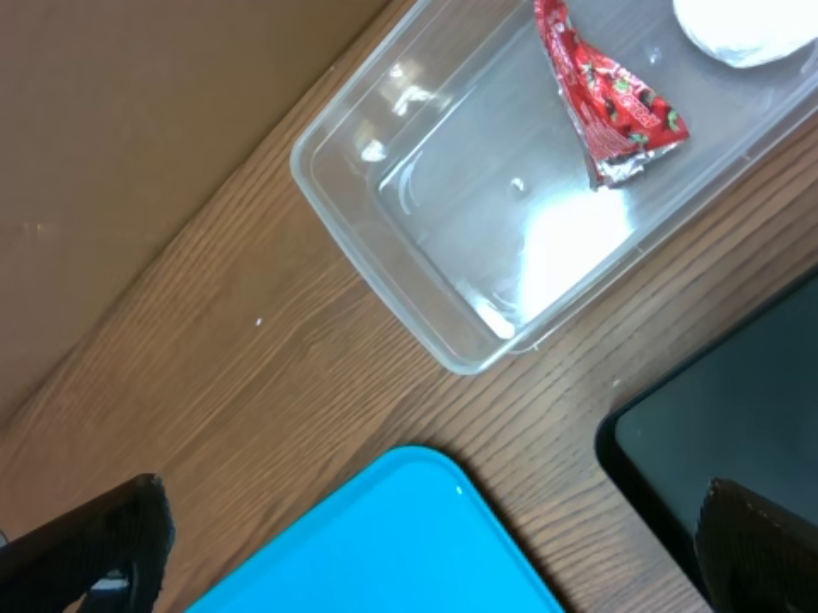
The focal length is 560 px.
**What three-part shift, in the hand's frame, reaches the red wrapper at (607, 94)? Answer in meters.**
0.115 metres to the right, 0.046 metres up, 0.321 metres forward

